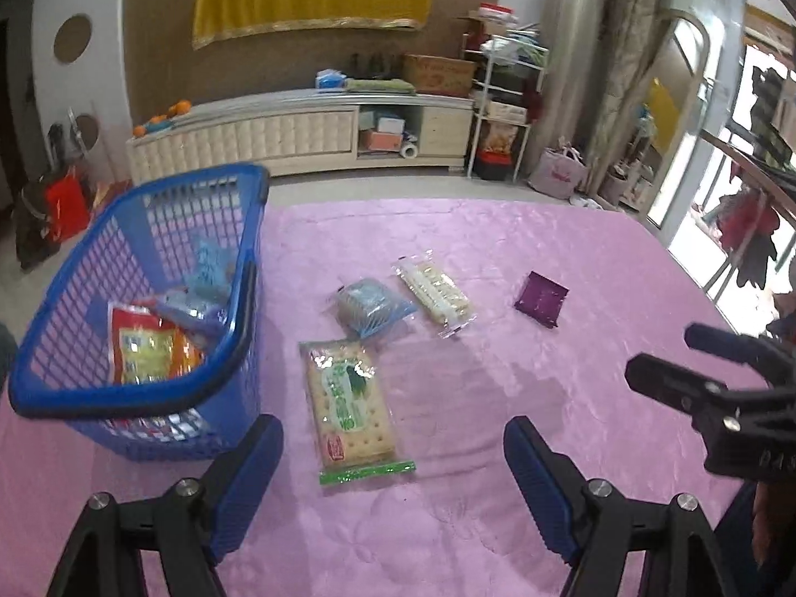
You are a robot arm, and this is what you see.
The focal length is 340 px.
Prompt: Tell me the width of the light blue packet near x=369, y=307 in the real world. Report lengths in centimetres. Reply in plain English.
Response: To grasp the light blue packet near x=369, y=307, the gripper must open about 5.9 cm.

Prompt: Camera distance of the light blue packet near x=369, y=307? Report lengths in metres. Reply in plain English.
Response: The light blue packet near x=369, y=307 is at a depth of 0.297 m.

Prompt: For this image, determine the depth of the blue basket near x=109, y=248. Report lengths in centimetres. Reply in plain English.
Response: The range from the camera to the blue basket near x=109, y=248 is 23.1 cm.

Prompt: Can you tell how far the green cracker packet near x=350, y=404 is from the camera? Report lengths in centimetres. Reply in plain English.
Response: The z-distance from the camera to the green cracker packet near x=350, y=404 is 24.8 cm.

